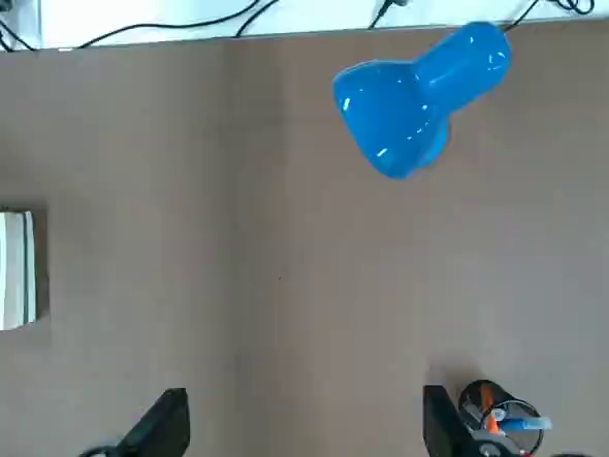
Operator: Would a 10 inches advance of the TCP along its approach vector fall short of the blue desk lamp?
Options: No | Yes
Robot: No
Operator: how much to nudge the hand left or right for the blue desk lamp
Options: left 2.3 inches | right 2.3 inches
Robot: right 2.3 inches
